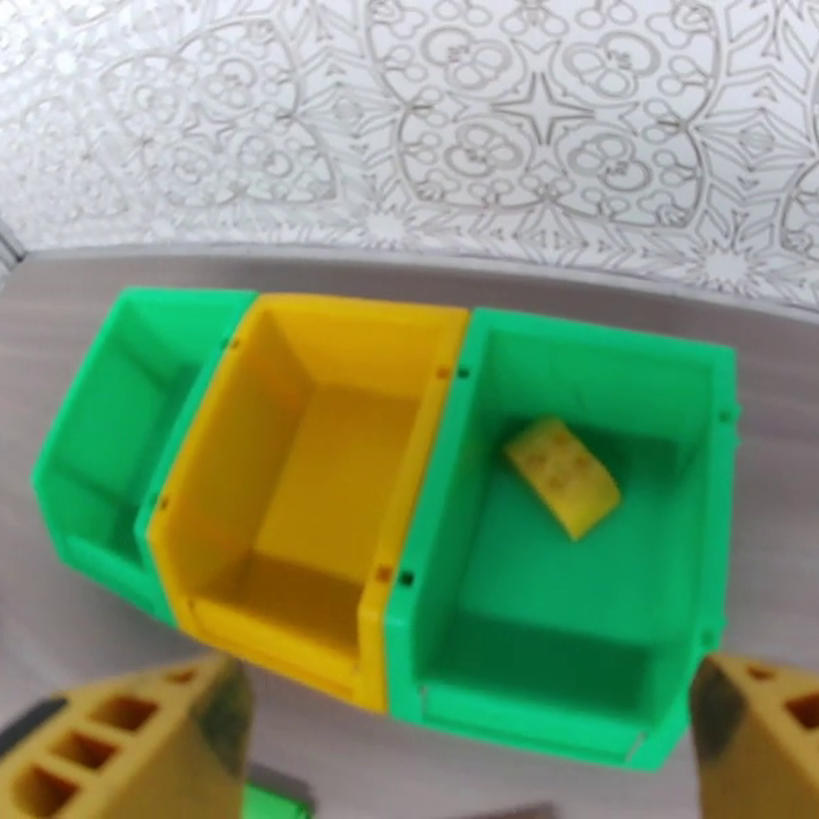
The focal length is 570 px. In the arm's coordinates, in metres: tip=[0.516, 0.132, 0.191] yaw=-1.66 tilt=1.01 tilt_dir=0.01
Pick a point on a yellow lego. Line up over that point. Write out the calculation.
Yellow lego: pixel (573, 481)
Going straight down, the gripper lands at: (534, 698)
Gap right in the image ≈ 0.021 m
Gap up in the image ≈ 0.102 m
Image right, in the arm's axes = (cos(yaw), sin(yaw)) = (cos(-1.66), sin(-1.66)) = (-0.089, -0.996)
Image up, in the arm's axes = (-sin(yaw), cos(yaw)) = (0.996, -0.089)
Move = gap right × image right + gap up × image up = 0.021 × (-0.089, -0.996) + 0.102 × (0.996, -0.089) = (0.100, -0.030) m
Goal = tip + move = (0.516, 0.132) + (0.100, -0.030) = (0.616, 0.102) m
Distance to move = √(0.100² + (-0.030)²) = 0.104 m
Lined up before the move (within 0.02 m)? 0.104 ≥ 0.02, so no
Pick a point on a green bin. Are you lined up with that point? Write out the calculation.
Green bin: pixel (535, 641)
Going straight down, the gripper lands at: (534, 698)
Gap right in the image ≈ -0.002 m
Gap up in the image ≈ 0.029 m
Image right, in the arm's axes = (cos(yaw), sin(yaw)) = (cos(-1.66), sin(-1.66)) = (-0.089, -0.996)
Image up, in the arm's axes = (-sin(yaw), cos(yaw)) = (0.996, -0.089)
Move = gap right × image right + gap up × image up = -0.002 × (-0.089, -0.996) + 0.029 × (0.996, -0.089) = (0.029, -0.001) m
Goal = tip + move = (0.516, 0.132) + (0.029, -0.001) = (0.545, 0.131) m
Distance to move = √(0.029² + (-0.001)²) = 0.029 m
Lined up (within 0.02 m)? 0.029 ≥ 0.02, so no
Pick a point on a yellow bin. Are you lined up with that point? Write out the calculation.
Yellow bin: pixel (280, 521)
Going straight down, the gripper lands at: (534, 698)
Gap right in the image ≈ -0.139 m
Gap up in the image ≈ 0.094 m
Image right, in the arm's axes = (cos(yaw), sin(yaw)) = (cos(-1.66), sin(-1.66)) = (-0.089, -0.996)
Image up, in the arm's axes = (-sin(yaw), cos(yaw)) = (0.996, -0.089)
Move = gap right × image right + gap up × image up = -0.139 × (-0.089, -0.996) + 0.094 × (0.996, -0.089) = (0.106, 0.130) m
Goal = tip + move = (0.516, 0.132) + (0.106, 0.130) = (0.622, 0.262) m
Distance to move = √(0.106² + 0.130²) = 0.168 m
Lined up (within 0.02 m)? 0.168 ≥ 0.02, so no
